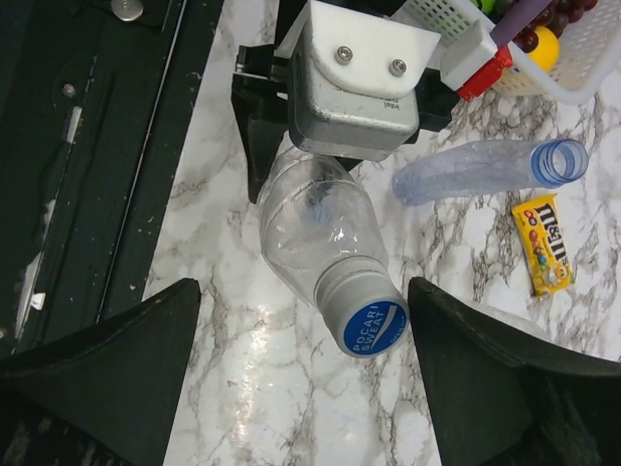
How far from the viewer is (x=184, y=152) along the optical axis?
411mm

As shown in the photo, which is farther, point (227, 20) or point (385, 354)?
point (385, 354)

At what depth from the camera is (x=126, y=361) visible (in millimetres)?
94

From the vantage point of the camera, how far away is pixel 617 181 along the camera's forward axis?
1.762ft

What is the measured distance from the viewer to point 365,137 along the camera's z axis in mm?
136

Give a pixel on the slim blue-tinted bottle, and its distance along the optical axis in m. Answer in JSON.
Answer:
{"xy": [476, 171], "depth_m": 0.326}

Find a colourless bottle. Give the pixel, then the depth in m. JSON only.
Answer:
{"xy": [315, 229], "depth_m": 0.174}

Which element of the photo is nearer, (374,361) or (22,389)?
(22,389)

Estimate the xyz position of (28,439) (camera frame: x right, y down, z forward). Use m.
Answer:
(-0.045, 0.033, 0.063)

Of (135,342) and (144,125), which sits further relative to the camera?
(144,125)

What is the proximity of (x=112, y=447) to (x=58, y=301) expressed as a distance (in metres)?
0.361

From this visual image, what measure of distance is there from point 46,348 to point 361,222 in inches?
4.82

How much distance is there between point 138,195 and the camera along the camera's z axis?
40.7 cm

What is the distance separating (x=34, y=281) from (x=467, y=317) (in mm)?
413

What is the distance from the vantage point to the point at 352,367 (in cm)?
45.0

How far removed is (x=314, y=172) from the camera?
0.199 metres

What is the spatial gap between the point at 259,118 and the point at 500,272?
1.392ft

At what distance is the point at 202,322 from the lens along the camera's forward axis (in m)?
0.414

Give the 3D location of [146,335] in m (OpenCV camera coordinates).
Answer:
(-0.043, 0.027, 0.105)

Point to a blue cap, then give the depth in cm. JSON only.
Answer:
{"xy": [367, 324], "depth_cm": 13.9}
